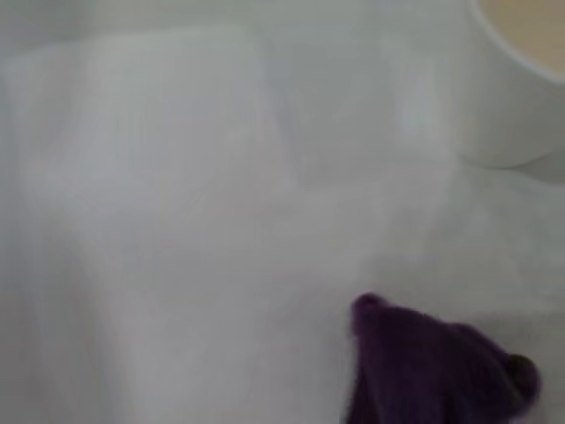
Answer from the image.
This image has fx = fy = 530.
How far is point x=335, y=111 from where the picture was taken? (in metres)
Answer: 0.219 m
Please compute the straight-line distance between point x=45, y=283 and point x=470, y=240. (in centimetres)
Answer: 16.3 cm
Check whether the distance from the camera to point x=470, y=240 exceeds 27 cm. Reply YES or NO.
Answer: NO
